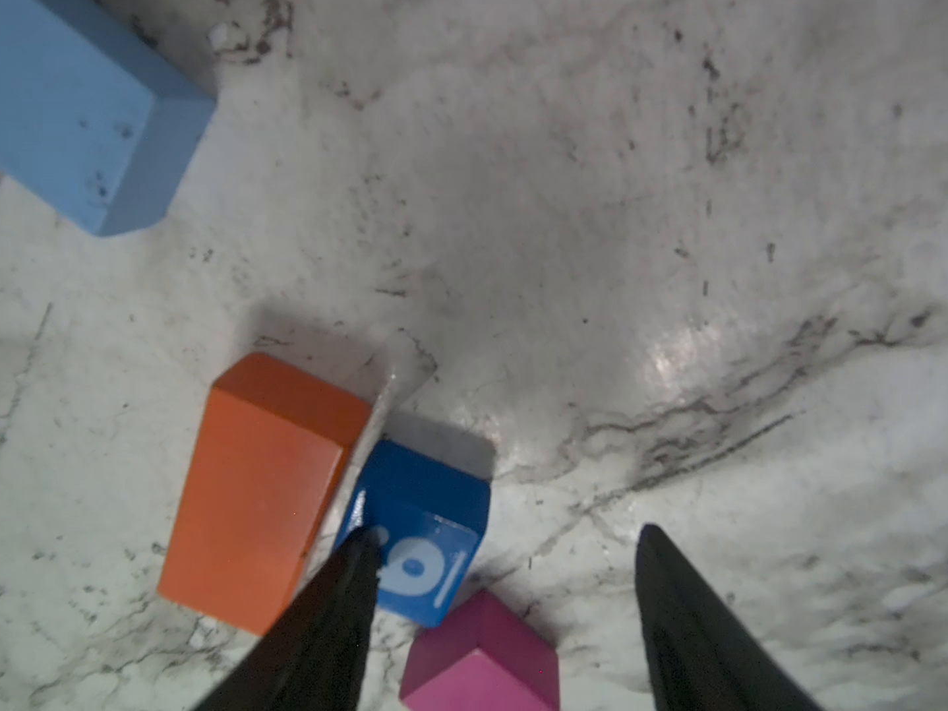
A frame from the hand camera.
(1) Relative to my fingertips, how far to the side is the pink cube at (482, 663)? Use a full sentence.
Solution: The lateral offset of the pink cube at (482, 663) from the gripper fingertips is 0.6 centimetres left.
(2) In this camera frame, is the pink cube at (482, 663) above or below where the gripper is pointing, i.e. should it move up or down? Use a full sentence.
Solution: As shown by the wrist cam, the gripper reaches the pink cube at (482, 663) in aim by moving down.
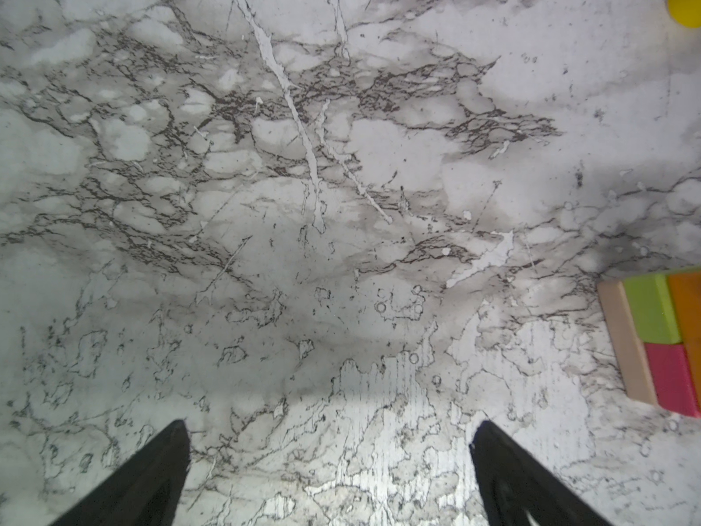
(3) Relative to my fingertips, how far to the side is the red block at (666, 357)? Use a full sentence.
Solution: The lateral offset of the red block at (666, 357) from the gripper fingertips is 15.8 centimetres right.
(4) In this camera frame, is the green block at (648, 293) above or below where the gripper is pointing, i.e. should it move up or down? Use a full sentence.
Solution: As shown by the wrist cam, the gripper reaches the green block at (648, 293) in aim by moving up.
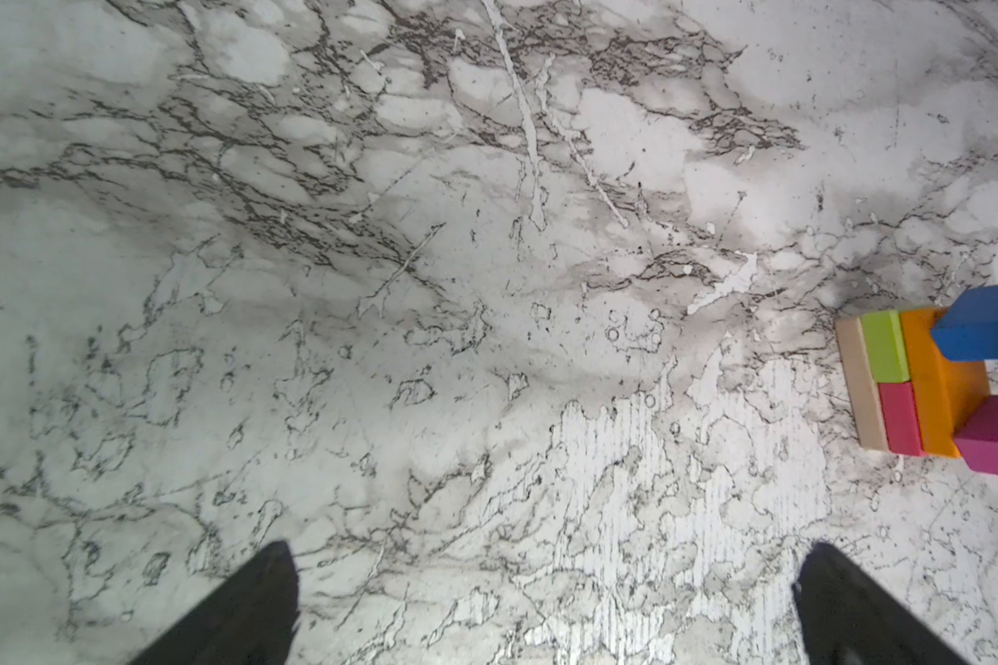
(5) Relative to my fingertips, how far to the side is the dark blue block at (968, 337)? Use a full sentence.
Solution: The lateral offset of the dark blue block at (968, 337) from the gripper fingertips is 16.9 centimetres right.
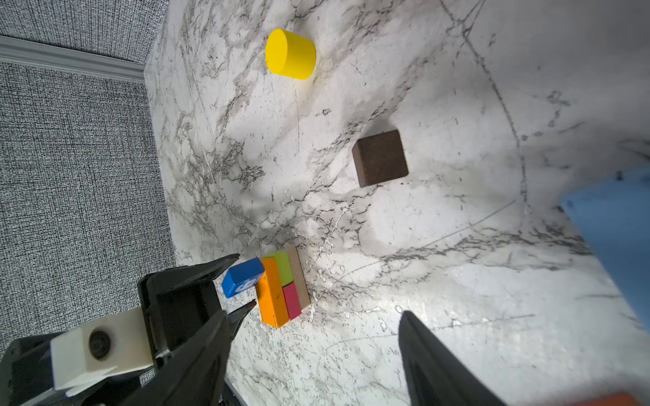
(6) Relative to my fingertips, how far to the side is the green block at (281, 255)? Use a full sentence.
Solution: The lateral offset of the green block at (281, 255) from the gripper fingertips is 3.2 centimetres left.
